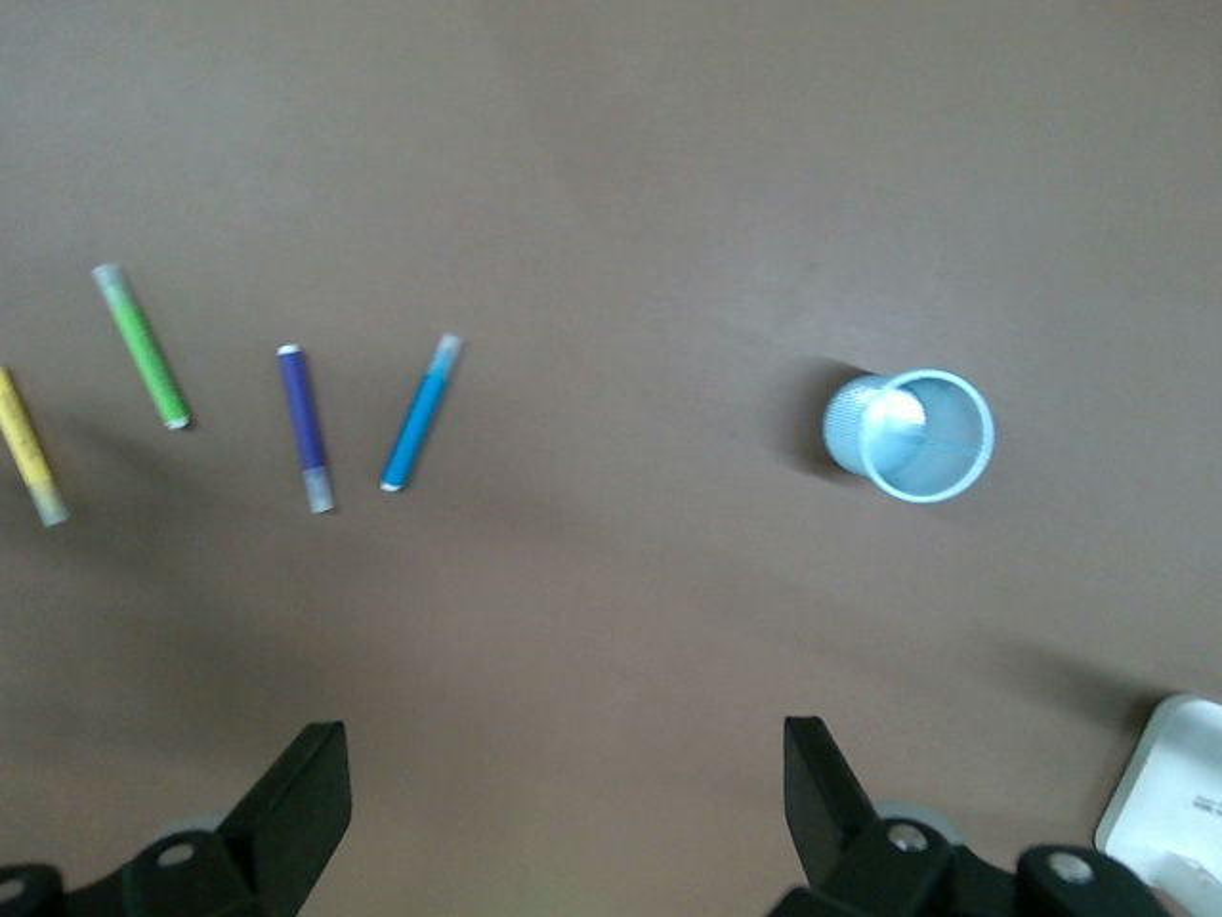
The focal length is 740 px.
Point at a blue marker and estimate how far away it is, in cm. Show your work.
Pixel: (419, 411)
Endpoints: (389, 492), (454, 335)
Apparent size = sqrt((454 - 389)^2 + (492 - 335)^2) = 170 px
Actual size: about 13.4 cm
Depth = focal length * actual size / apparent size = 740 * 13.4 / 170 = 58.3 cm
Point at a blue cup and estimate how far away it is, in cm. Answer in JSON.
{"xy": [913, 436], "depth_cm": 58.1}
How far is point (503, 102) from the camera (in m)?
0.553
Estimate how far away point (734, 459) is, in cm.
59.2
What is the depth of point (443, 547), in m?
0.602
